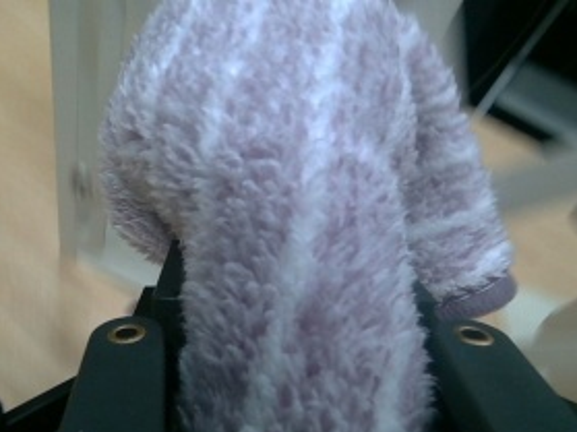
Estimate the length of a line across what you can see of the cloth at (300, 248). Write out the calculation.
Actual span ≈ 8.6 cm
Edge pixels: (141, 248), (509, 248)
Span in the image = 509 − 141 = 368 px
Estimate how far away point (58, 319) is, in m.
0.164
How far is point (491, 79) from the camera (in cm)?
154.2
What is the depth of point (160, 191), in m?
0.083
